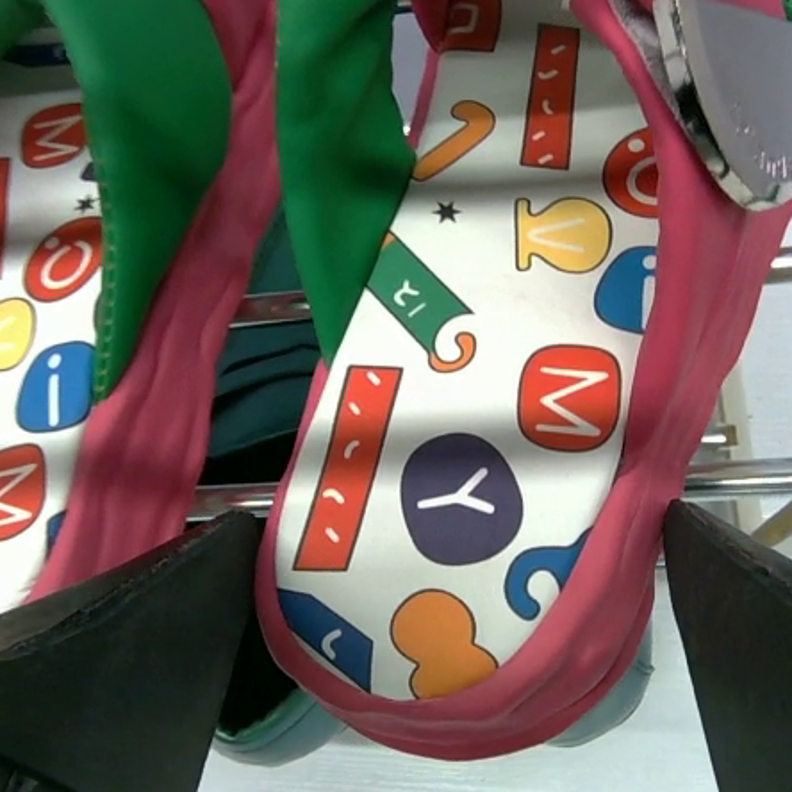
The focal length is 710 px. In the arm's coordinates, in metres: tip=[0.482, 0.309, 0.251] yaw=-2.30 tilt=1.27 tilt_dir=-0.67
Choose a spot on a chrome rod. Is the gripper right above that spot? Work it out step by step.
Chrome rod: pixel (771, 477)
Spot straight below the gripper: (458, 524)
Error right in the image ≈ 0.070 m
Error up in the image ≈ 0.014 m
Image right, in the arm's axes = (cos(yaw), sin(yaw)) = (cos(-2.30), sin(-2.30)) = (-0.666, -0.746)
Image up, in the arm's axes = (-sin(yaw), cos(yaw)) = (0.746, -0.666)
Move = error right × image right + error up × image up = 0.070 × (-0.666, -0.746) + 0.014 × (0.746, -0.666) = (-0.036, -0.062) m
Target = tip + move = (0.482, 0.309) + (-0.036, -0.062) = (0.446, 0.247) m
Length of the move = √((-0.036)² + (-0.062)²) = 0.072 m
Lined up (within 0.02 m)? 0.072 ≥ 0.02, so no
